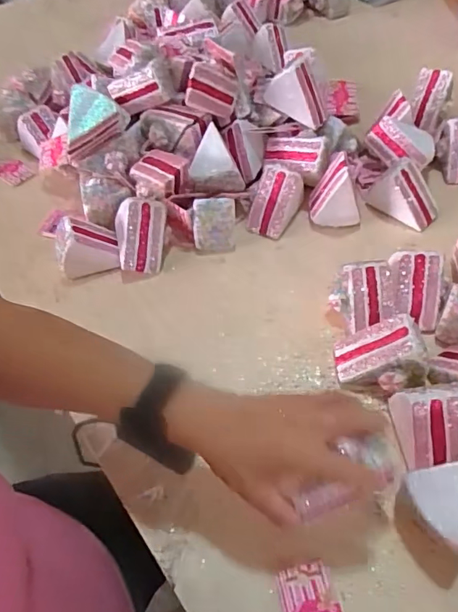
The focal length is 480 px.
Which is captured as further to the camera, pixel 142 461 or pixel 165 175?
pixel 165 175

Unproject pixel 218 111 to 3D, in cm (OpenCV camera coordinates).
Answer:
(-1.5, -28.0, 69.6)

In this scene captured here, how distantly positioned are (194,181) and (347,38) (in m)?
0.671

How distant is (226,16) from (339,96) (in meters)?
0.463

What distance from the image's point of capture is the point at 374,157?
0.754m

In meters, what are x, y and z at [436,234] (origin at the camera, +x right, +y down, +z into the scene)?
(0.279, -0.096, 0.644)

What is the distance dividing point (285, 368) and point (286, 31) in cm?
88.4

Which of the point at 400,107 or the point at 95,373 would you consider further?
the point at 400,107

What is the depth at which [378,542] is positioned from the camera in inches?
16.78

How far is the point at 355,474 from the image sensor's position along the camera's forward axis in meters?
0.367

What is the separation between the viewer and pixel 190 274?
2.112 feet

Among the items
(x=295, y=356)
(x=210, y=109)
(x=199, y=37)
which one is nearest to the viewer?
(x=295, y=356)

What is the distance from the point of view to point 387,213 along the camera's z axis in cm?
67.8

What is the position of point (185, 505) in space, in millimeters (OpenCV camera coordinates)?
(-40, 185, 449)

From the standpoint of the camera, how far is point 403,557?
1.379 ft

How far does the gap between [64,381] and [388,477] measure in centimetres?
26.7

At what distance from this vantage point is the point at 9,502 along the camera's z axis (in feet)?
1.097

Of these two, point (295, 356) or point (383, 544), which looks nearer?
point (383, 544)

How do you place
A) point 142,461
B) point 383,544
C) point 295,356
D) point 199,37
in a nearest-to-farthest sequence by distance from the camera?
point 383,544
point 142,461
point 295,356
point 199,37

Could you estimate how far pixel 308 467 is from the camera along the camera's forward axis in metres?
0.365

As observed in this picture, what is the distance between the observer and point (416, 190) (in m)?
0.646

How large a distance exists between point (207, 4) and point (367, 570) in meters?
1.119

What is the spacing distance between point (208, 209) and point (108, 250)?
13.9cm
